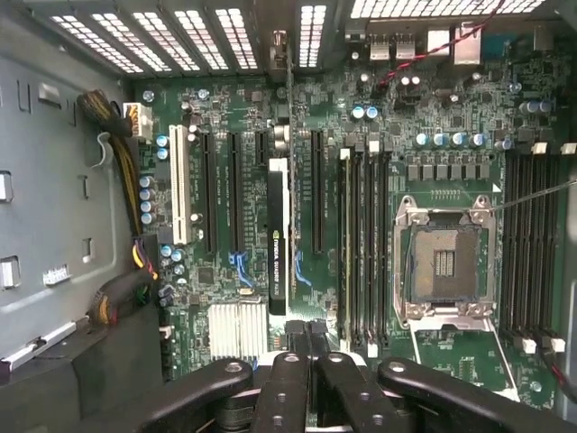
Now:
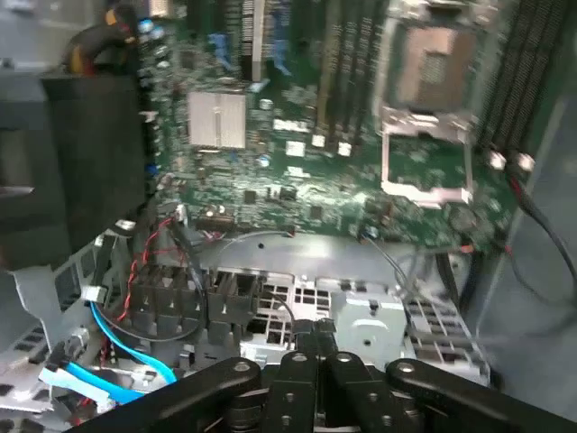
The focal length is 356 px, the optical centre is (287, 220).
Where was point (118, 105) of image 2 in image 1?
[140, 340]
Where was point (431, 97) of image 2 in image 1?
[448, 289]
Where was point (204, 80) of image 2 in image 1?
[222, 292]
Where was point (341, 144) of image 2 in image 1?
[369, 347]
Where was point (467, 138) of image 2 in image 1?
[491, 324]
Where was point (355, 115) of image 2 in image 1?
[378, 313]
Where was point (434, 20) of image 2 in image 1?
[438, 224]
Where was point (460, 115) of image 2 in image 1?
[479, 303]
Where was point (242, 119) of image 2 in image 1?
[263, 327]
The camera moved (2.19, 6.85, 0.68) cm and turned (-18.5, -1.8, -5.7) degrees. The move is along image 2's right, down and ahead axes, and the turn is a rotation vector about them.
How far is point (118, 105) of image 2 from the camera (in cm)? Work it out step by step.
In image 1: (140, 340)
Lens distortion: small
Corrected for the turn = (140, 340) rotated by (18.5, 1.8, 5.7) degrees = (154, 207)
Parallax in y = 207 - 105 = 102 px
Pixels from centre = 207 - 220 = -13 px
Depth = (focal length * move down - pixels from centre * move ahead) / parallax = (356 * 6.85 - (-13) * 0.68) / 102 = (2438.6 - (-8.84)) / 102 = 2447.44 / 102 = 24.0 cm
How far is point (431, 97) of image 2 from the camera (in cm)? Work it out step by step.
In image 1: (448, 289)
Lens distortion: small
Corrected for the turn = (448, 289) rotated by (18.5, 1.8, 5.7) degrees = (457, 190)
Parallax in y = 190 - 97 = 93 px
Pixels from centre = 190 - 220 = -30 px
Depth = (focal length * move down - pixels from centre * move ahead) / parallax = (356 * 6.85 - (-30) * 0.68) / 93 = (2438.6 - (-20.4)) / 93 = 2459 / 93 = 26.4 cm
